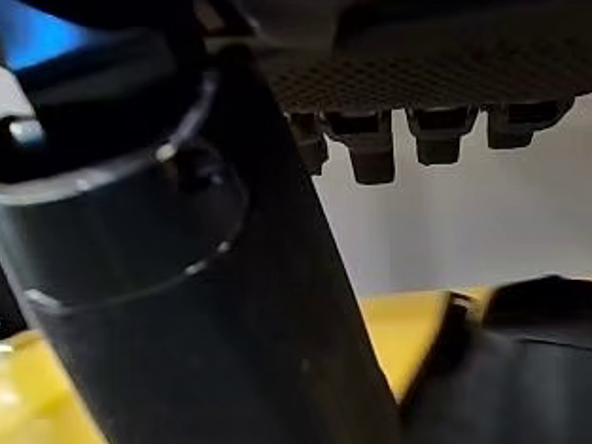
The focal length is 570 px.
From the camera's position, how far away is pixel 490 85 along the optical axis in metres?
0.077

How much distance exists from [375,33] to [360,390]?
40 millimetres

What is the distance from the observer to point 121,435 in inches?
2.51

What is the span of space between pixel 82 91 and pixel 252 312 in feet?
0.084

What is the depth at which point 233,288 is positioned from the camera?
0.058 metres

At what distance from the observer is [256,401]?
2.38 inches

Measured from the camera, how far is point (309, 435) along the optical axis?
62 mm

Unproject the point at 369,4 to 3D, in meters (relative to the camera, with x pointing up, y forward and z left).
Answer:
(0.021, 0.059, -0.007)

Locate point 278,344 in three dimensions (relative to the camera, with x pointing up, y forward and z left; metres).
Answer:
(-0.013, 0.060, 0.002)

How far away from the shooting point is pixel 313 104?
0.087 meters

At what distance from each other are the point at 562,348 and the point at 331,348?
0.204 metres

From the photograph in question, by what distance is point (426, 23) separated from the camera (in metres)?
0.060

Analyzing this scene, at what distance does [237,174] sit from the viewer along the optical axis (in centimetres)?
5.7

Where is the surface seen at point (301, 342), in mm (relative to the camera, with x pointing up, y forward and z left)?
(-13, 61, -1)

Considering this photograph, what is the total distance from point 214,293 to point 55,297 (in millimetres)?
15

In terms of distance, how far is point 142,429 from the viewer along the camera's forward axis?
63 millimetres

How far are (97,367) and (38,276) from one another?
0.011m
